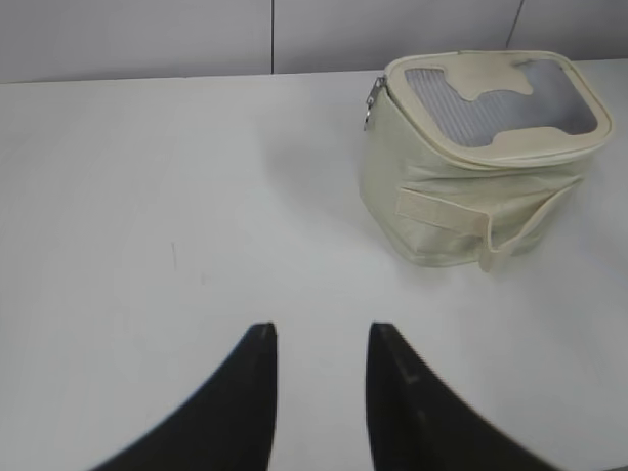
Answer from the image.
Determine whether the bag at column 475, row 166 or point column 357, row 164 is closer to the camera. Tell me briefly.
That would be the bag at column 475, row 166.
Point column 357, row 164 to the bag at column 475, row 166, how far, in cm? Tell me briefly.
approx 20.7cm
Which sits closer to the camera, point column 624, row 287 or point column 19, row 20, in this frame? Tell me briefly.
Point column 624, row 287, it seems.
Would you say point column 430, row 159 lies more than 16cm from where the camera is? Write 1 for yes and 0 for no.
1
